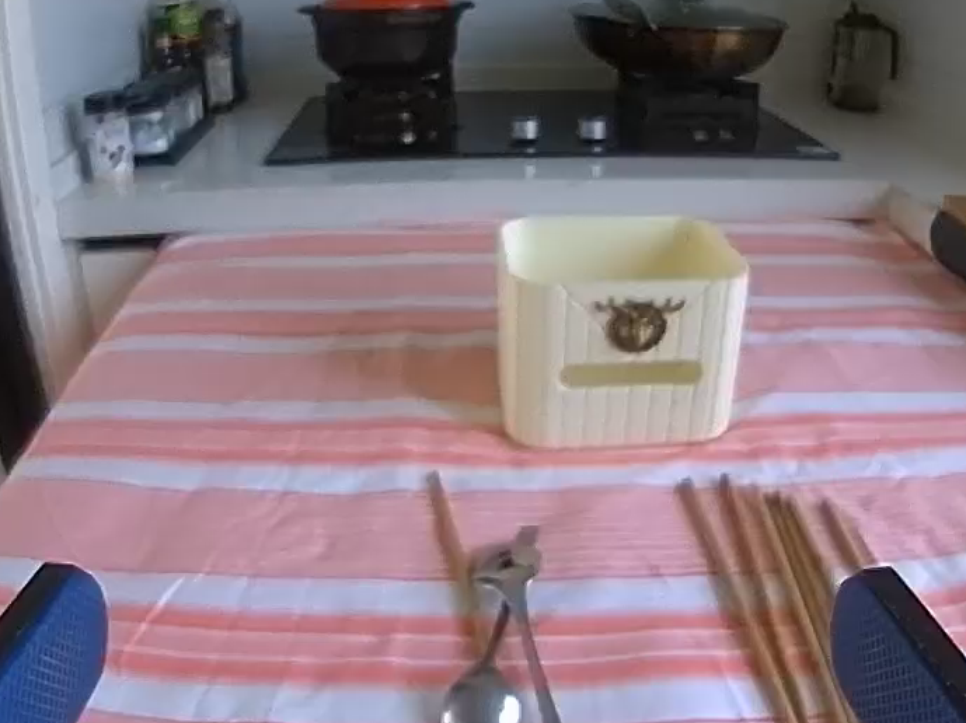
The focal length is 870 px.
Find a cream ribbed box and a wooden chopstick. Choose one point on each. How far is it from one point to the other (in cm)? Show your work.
Cream ribbed box: at (623, 313), depth ≈ 55.1 cm
Wooden chopstick: at (770, 673), depth ≈ 39.8 cm
Gap across the image ≈ 19.3 cm
Depth gap = 55.1 - 39.8 = 15.3 cm
Distance = sqrt(gap across the image^2 + depth gap^2) = sqrt(19.3^2 + 15.3^2) = 24.6 cm
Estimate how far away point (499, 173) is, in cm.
100.8
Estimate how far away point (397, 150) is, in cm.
111.5
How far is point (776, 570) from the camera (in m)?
0.472
